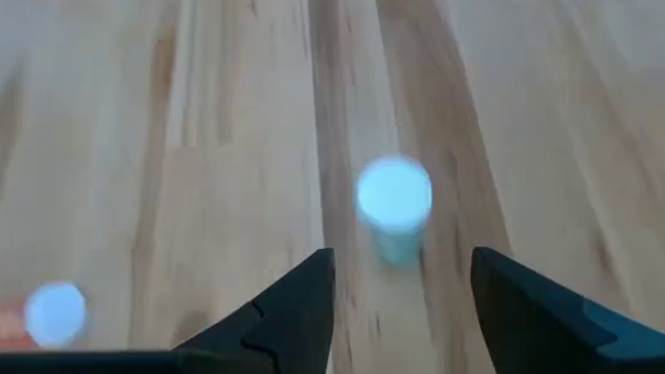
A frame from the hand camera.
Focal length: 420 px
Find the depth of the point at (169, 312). About 20.2 centimetres
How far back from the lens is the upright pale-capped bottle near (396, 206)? About 14.0 centimetres
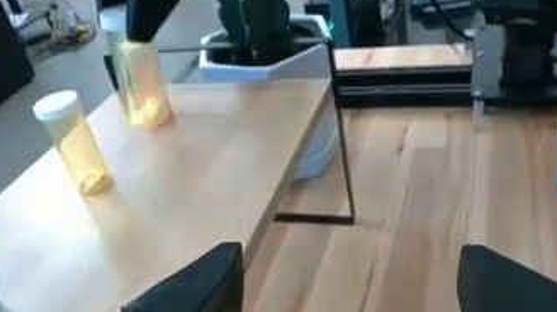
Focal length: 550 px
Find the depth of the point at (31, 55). About 379.7 centimetres
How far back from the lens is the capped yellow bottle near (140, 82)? About 40.3 centimetres
